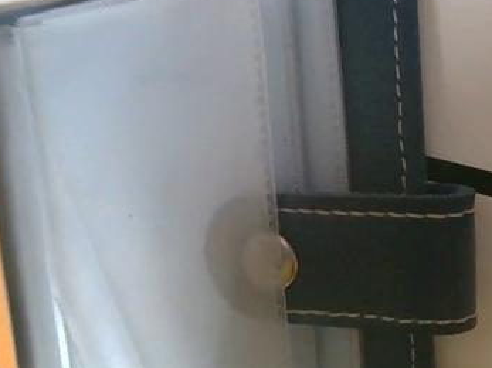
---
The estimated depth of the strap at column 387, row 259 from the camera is 3.3 inches.
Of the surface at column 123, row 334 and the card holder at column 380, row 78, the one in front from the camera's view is the card holder at column 380, row 78.
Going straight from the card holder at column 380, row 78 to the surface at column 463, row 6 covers 0.7 inches.
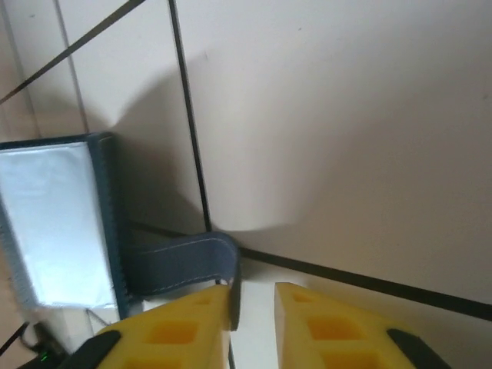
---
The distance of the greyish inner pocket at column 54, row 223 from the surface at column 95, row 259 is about 1.2 inches.
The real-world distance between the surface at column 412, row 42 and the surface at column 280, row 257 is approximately 2.8 inches.
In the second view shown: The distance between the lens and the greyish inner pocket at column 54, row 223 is 6.3 inches.
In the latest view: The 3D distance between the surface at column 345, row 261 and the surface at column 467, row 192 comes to 1.4 inches.
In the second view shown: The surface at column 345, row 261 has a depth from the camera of 3.4 inches.
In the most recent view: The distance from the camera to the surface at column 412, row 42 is 2.5 inches.
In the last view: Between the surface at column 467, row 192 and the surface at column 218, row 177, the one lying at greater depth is the surface at column 218, row 177.
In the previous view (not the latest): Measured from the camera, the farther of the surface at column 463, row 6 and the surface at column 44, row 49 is the surface at column 44, row 49.
